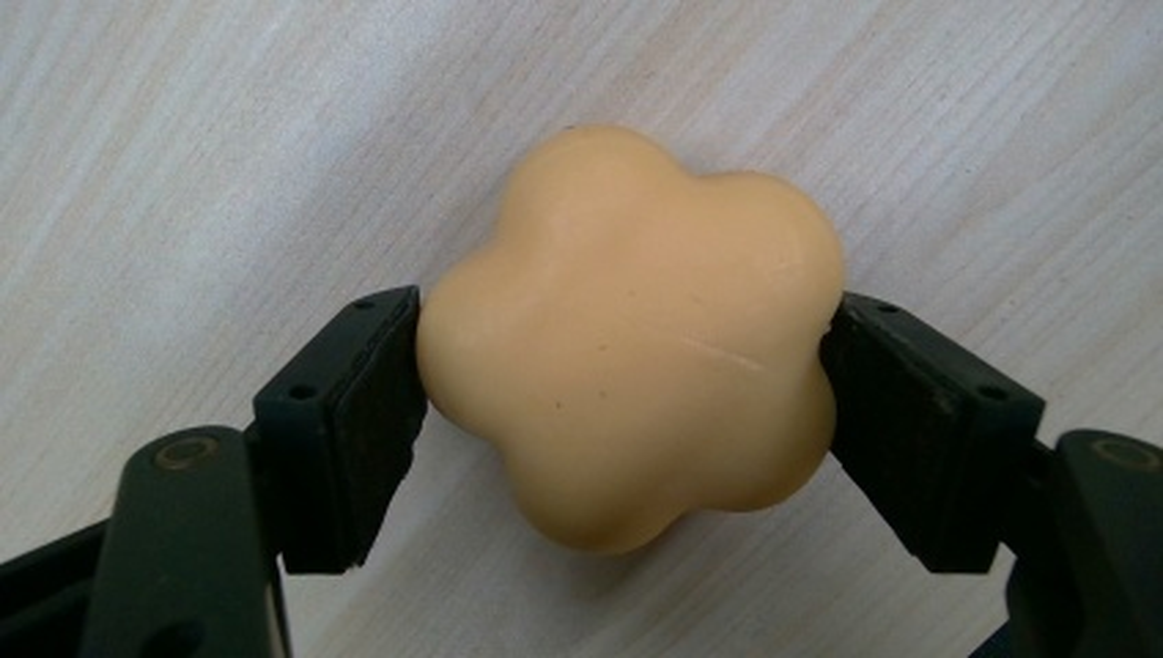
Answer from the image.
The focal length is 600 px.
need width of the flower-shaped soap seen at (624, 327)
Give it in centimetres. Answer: ~5.8 centimetres
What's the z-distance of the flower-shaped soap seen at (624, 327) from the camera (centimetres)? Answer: ~7.5 centimetres
